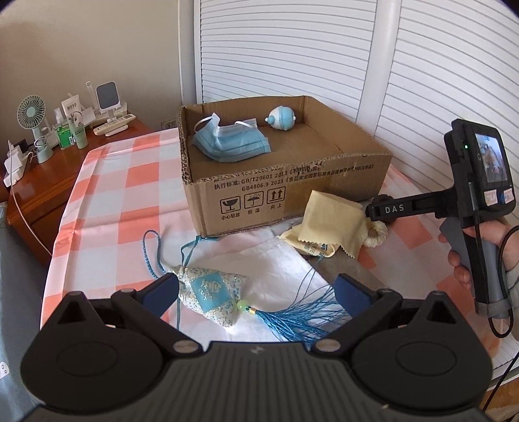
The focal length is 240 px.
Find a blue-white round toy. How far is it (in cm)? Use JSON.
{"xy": [281, 118], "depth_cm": 41.0}
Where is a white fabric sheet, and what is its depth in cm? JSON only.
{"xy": [259, 260], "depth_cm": 24.0}
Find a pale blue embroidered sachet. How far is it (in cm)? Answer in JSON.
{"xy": [211, 299], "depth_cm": 18.6}
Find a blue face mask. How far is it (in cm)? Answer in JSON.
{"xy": [230, 143], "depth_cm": 32.2}
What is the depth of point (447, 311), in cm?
6.6
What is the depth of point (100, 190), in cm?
31.9
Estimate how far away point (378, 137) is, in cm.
46.2
